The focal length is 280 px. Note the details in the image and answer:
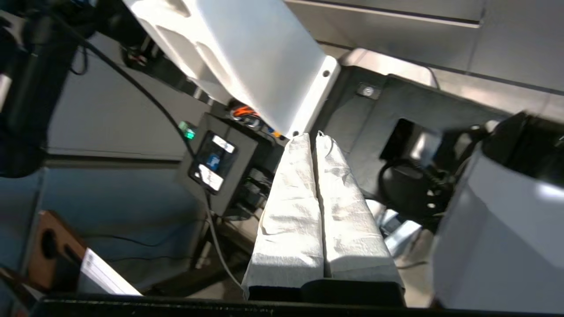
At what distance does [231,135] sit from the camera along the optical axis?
0.416 meters

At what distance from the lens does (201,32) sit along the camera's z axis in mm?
255

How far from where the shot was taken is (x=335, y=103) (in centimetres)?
38.1

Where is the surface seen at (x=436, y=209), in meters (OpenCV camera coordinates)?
(0.174, 0.057, 0.321)

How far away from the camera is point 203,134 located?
437 millimetres

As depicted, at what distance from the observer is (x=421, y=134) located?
32.8 centimetres

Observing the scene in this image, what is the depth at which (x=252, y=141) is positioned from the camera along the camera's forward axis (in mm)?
402

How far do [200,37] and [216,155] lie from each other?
0.650 feet

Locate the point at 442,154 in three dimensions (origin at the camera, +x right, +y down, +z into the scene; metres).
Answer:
(0.178, -0.005, 0.316)

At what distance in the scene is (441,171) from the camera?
0.317 m

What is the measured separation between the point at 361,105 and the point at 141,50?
44.8cm

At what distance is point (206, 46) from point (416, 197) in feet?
0.931

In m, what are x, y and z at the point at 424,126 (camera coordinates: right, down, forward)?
(0.162, -0.039, 0.326)

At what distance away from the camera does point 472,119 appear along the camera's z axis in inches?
11.98

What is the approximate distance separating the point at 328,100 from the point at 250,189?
6.76 inches

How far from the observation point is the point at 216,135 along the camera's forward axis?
42.8 centimetres

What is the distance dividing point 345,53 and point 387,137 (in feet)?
2.419

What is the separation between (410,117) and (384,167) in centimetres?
6.6
